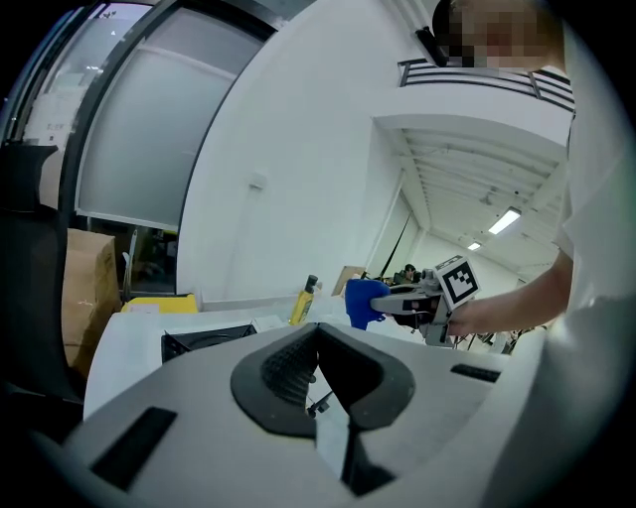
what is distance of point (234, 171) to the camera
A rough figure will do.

73 centimeters

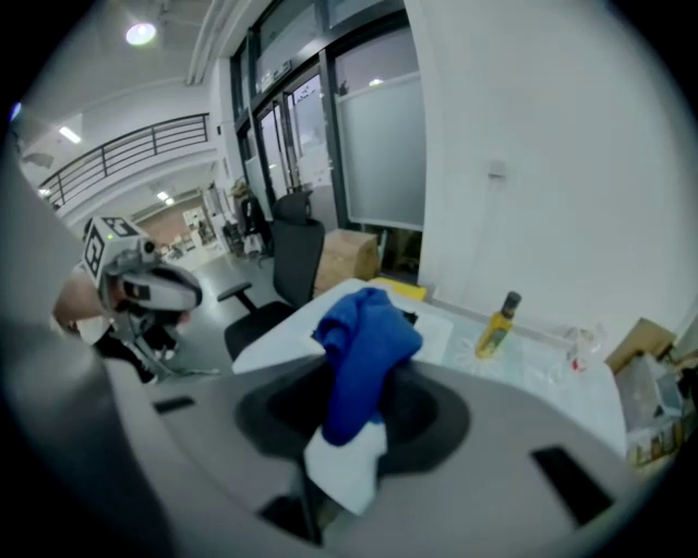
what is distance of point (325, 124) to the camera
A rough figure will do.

124 centimeters

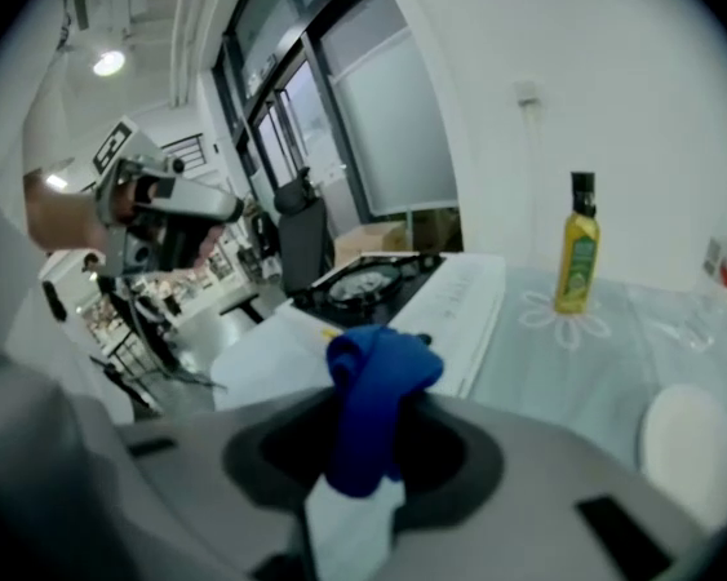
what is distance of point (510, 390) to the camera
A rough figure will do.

17 centimeters

